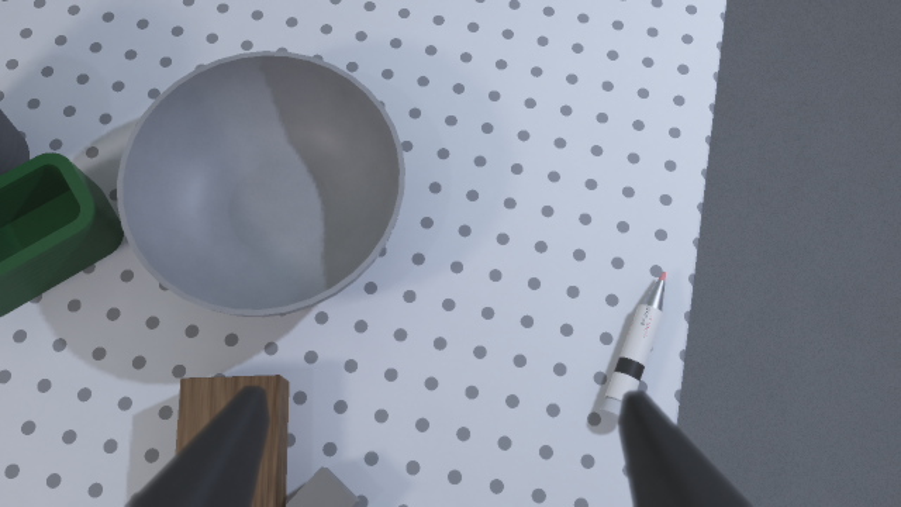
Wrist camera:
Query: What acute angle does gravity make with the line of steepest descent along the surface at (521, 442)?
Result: ~90 degrees
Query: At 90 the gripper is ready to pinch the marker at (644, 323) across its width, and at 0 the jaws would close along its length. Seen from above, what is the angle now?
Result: ~67 degrees
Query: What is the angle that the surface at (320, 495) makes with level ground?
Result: ~0 degrees
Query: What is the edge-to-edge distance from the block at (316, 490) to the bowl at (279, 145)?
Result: ~3.1 inches
